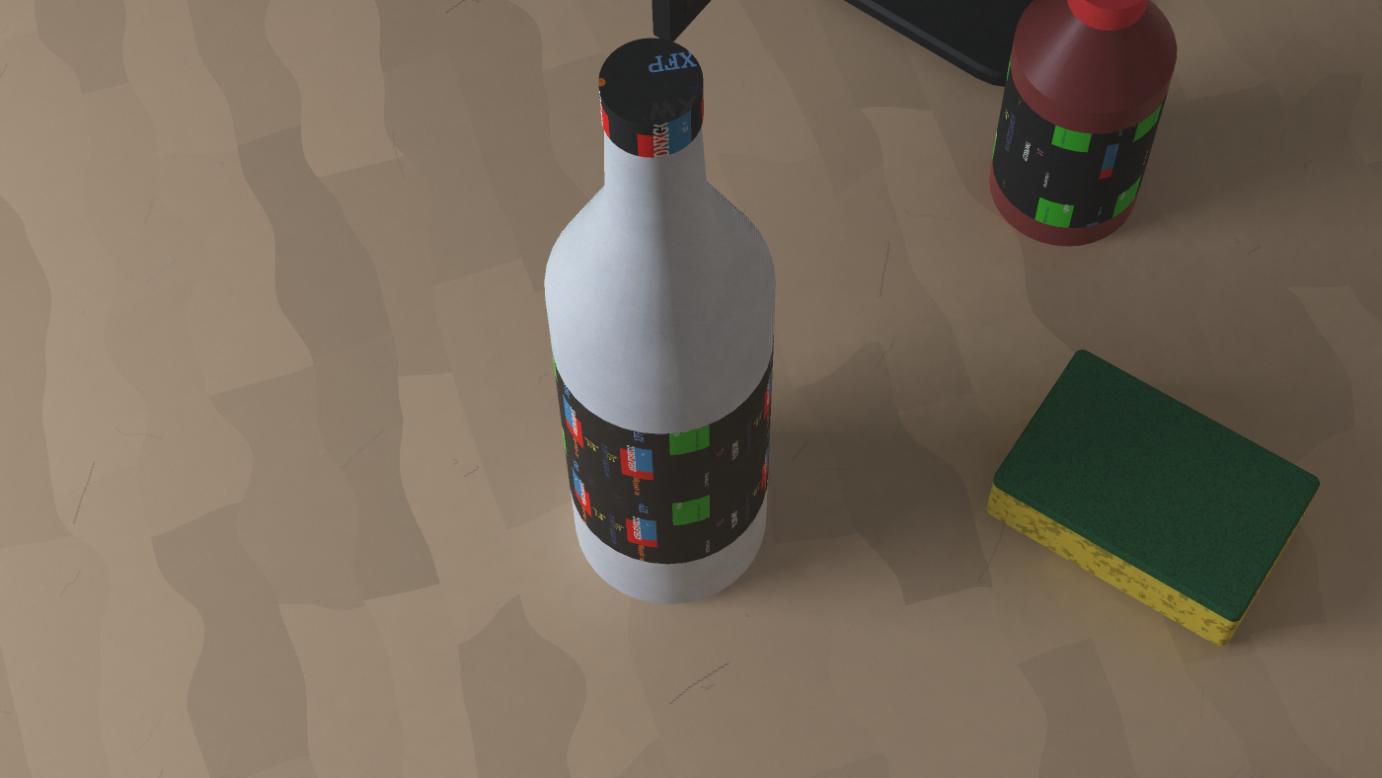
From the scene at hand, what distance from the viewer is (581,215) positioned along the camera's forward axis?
768 mm

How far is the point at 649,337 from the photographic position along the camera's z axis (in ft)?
2.49

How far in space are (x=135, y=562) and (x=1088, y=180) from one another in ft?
1.34

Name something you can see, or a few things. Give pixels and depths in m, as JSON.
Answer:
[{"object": "bottle", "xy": [662, 346], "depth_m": 0.762}]

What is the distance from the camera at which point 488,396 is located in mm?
980

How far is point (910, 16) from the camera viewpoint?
105.2 centimetres

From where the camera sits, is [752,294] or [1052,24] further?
[1052,24]

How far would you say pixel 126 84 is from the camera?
1052 millimetres

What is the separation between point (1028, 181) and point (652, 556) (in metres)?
0.23

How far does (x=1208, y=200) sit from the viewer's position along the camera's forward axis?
3.342 ft

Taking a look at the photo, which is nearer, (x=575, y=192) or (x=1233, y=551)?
(x=1233, y=551)

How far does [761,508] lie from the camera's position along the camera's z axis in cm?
91.6

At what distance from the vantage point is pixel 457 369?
0.99 m

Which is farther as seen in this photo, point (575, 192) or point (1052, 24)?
point (575, 192)

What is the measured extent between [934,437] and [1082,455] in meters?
0.07

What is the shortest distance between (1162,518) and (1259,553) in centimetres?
3.8

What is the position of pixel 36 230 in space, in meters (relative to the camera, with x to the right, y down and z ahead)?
(-0.277, -0.067, 1.018)

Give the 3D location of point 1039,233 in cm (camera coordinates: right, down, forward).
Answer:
(14.6, -6.5, 100.5)
